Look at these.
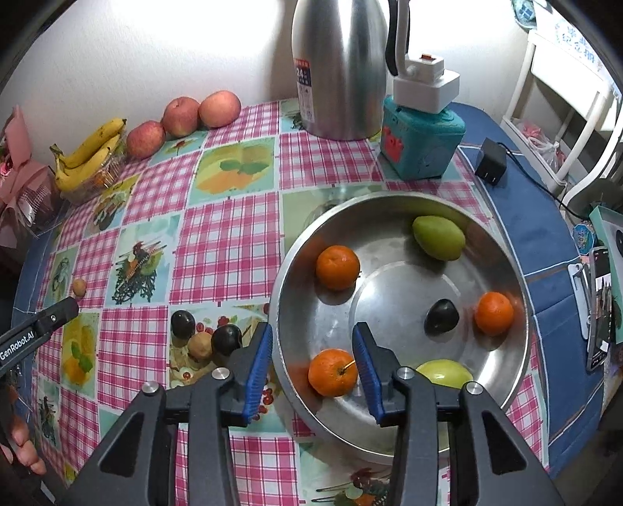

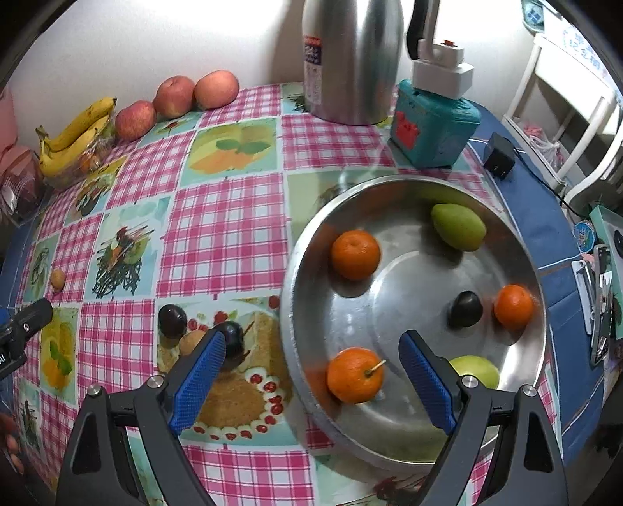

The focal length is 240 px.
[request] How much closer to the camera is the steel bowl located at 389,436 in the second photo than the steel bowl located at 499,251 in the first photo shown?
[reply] 5.3 cm
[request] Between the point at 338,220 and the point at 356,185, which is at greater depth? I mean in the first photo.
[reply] the point at 356,185
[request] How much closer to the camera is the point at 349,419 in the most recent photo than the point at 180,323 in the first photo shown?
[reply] 6.0 cm
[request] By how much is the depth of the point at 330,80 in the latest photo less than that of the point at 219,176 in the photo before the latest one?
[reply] 6.3 cm
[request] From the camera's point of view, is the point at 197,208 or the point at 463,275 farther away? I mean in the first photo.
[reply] the point at 197,208
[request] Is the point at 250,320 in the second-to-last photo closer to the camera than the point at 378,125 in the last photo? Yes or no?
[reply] yes
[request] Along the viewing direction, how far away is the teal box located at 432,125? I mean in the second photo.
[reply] 17.8 cm
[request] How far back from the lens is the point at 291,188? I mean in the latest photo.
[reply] 22.2 cm
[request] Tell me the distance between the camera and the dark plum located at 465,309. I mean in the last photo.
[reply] 15.2 cm
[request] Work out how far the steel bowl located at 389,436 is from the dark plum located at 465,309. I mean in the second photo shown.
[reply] 10.8 cm
